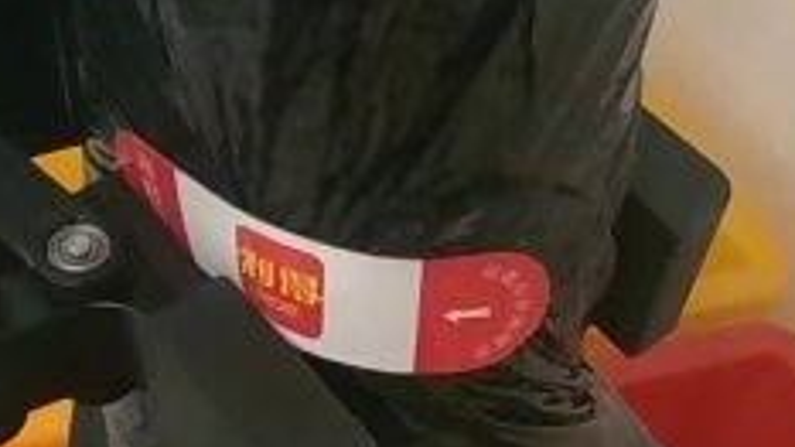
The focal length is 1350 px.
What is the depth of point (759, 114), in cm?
36.8
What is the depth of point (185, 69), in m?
0.103
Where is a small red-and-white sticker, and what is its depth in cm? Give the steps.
Pixel: (452, 315)
Edges: (168, 228), (527, 337)
Span in the image = √((527 − 168)² + (337 − 228)²) = 375 px
Physical span ≈ 3.2 cm
Depth = focal length × physical span ÷ span in the image = 1350 × 3.2 ÷ 375 = 11.5 cm
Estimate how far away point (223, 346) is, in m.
0.106
